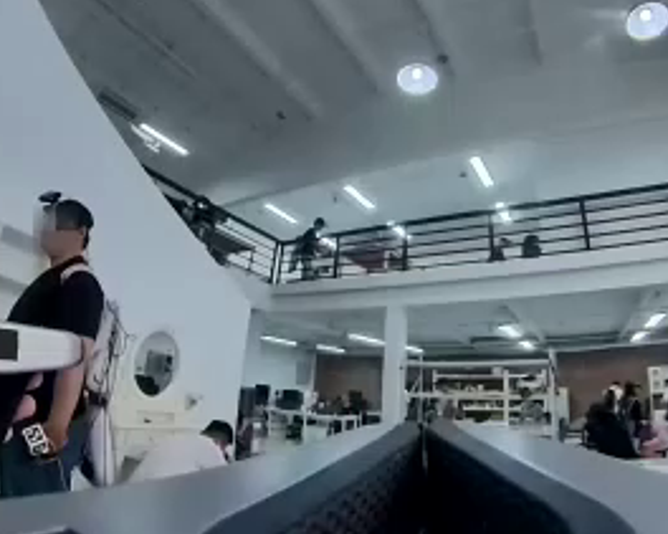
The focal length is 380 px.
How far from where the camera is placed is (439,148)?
5.31 metres

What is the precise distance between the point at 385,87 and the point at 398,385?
4448mm

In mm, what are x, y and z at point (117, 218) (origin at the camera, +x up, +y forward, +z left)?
(365, 3063, 1801)

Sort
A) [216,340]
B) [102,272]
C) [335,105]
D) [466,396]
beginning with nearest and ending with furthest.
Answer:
[102,272] → [216,340] → [466,396] → [335,105]

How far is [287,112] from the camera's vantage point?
20.671 ft

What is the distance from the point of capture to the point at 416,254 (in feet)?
17.39

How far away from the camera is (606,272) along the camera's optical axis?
3.54m

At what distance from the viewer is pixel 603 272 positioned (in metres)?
3.55

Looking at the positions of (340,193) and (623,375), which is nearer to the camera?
(623,375)

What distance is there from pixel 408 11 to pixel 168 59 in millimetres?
3811

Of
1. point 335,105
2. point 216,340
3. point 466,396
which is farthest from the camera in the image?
point 335,105

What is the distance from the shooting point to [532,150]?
464.5 centimetres

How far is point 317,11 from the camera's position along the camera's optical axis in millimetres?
4589

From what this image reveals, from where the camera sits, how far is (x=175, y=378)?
11.147 ft

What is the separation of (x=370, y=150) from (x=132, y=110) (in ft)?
14.72

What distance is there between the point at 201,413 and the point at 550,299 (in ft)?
13.22

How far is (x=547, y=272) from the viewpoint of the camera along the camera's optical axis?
3897 mm

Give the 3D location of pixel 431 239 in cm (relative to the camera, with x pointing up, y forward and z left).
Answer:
(38.7, 521.3, -135.9)

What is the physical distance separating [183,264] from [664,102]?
5995 millimetres

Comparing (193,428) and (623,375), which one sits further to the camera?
(623,375)

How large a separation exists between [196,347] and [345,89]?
4394mm

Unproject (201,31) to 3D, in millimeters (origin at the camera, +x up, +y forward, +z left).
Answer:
(3375, 5048, 2096)

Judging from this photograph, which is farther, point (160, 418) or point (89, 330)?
point (160, 418)
